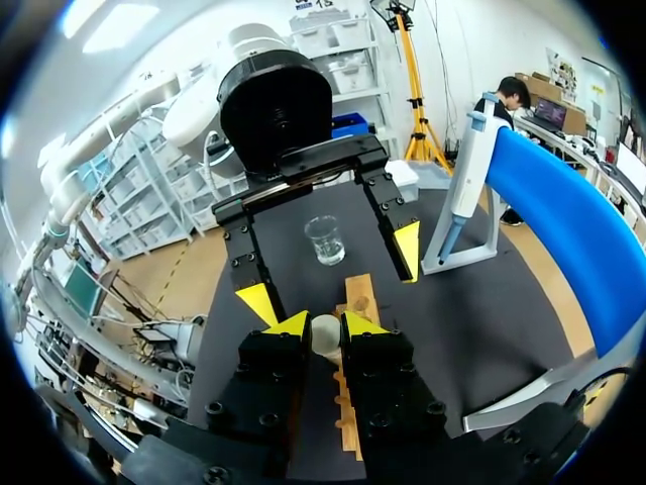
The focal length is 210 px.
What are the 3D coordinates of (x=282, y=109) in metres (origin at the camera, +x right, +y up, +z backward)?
(-0.025, 0.069, -0.101)

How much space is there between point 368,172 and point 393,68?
2284 mm

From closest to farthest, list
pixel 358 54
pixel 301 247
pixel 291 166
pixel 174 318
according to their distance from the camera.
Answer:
pixel 291 166, pixel 301 247, pixel 358 54, pixel 174 318

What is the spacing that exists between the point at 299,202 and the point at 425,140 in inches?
55.60

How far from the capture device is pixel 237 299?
1.404 ft

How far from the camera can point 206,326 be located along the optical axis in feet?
1.268

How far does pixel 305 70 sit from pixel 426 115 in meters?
2.480

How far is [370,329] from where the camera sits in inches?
3.57

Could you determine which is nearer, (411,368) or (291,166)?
(411,368)

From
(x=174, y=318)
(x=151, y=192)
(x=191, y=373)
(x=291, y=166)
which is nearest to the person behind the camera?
(x=291, y=166)

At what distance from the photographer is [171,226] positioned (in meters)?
2.412

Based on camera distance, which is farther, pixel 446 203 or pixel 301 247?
pixel 301 247

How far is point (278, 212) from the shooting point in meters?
0.656

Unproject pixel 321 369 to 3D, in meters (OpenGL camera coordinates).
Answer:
(-0.009, -0.204, -0.280)

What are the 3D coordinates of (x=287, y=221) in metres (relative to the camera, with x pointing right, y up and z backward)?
(-0.114, 0.040, -0.600)

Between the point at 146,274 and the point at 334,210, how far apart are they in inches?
117.63

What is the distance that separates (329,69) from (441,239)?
161.3cm

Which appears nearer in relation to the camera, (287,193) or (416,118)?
(287,193)

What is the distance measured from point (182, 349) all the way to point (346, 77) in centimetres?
208.8

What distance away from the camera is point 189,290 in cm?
165.6

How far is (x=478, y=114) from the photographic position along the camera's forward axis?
0.142 meters

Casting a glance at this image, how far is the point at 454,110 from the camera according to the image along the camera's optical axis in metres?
1.825

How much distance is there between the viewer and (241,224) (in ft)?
0.456
